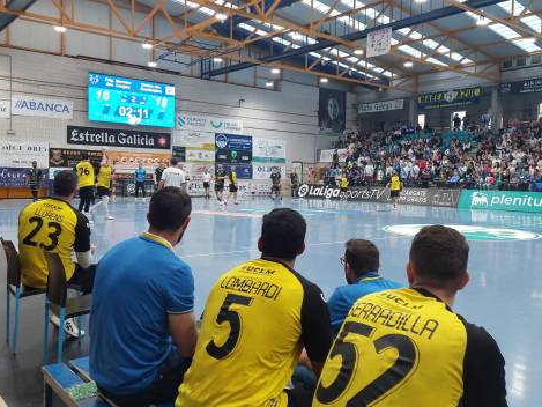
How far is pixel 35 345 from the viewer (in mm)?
4009

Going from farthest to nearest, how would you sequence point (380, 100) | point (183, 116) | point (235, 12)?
point (380, 100) > point (183, 116) > point (235, 12)

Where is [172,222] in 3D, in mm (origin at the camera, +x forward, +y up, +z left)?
(2413, -93, 477)

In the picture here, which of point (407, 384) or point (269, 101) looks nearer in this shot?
point (407, 384)

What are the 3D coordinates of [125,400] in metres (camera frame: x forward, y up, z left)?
(2.19, -0.87, 0.64)

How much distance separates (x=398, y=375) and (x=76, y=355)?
3113mm

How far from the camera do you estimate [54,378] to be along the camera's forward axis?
251cm

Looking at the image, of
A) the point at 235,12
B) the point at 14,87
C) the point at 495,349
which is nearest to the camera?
the point at 495,349

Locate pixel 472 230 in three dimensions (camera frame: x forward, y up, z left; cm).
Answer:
(1187, -67, -495)

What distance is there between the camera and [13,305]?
5108mm

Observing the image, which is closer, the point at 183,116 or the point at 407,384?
the point at 407,384

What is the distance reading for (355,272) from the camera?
2.77 m

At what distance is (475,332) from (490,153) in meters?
26.2

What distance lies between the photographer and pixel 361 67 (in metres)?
30.4

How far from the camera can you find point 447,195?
22.5 m

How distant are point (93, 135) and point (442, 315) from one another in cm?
2579

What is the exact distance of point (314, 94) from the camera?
33.6 metres

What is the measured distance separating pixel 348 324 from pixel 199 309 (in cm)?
335

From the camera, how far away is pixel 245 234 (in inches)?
419

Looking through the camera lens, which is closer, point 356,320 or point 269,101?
point 356,320

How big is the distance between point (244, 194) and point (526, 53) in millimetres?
17548

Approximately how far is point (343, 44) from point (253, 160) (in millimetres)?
11753

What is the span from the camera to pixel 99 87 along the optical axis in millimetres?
24735
